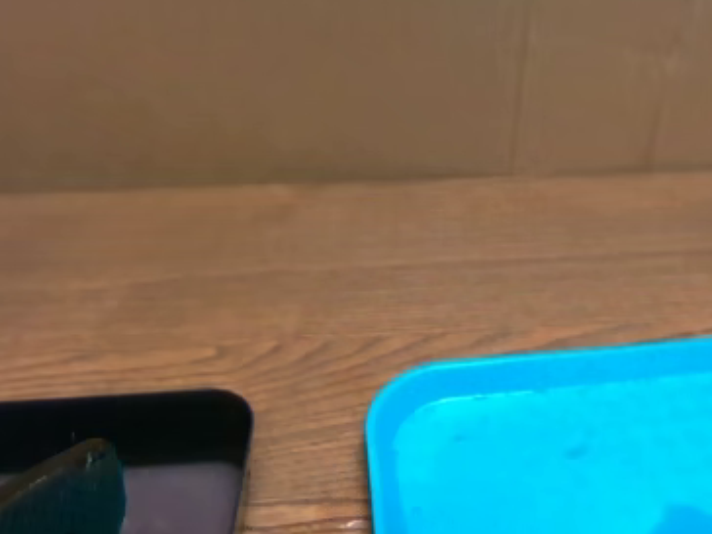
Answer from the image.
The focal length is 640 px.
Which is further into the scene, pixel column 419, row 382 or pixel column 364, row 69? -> Pixel column 364, row 69
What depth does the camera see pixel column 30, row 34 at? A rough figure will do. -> About 559 millimetres
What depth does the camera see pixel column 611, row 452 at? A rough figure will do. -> About 306 millimetres
